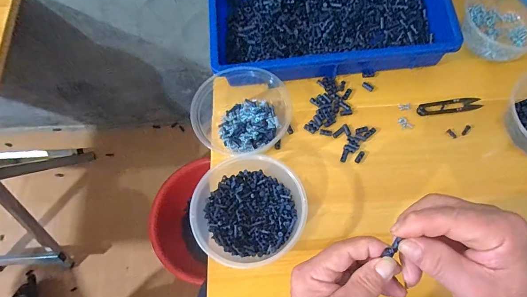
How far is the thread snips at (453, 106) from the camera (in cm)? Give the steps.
Edge pixels: (416, 113), (481, 103)
Real size ≈ 10.1 cm
Size in the image = √((481 - 416)² + (113 - 103)²) = 66 px
Focal length ≈ 310 px
Distance from the camera = focal length · real size / size in the image = 310 · 10.1 / 66 = 47.4 cm
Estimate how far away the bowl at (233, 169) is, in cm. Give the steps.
Edge pixels: (189, 211), (307, 211)
Real size ≈ 15.8 cm
Size in the image = 307 - 189 = 118 px
Distance from the camera = focal length · real size / size in the image = 310 · 15.8 / 118 = 41.5 cm
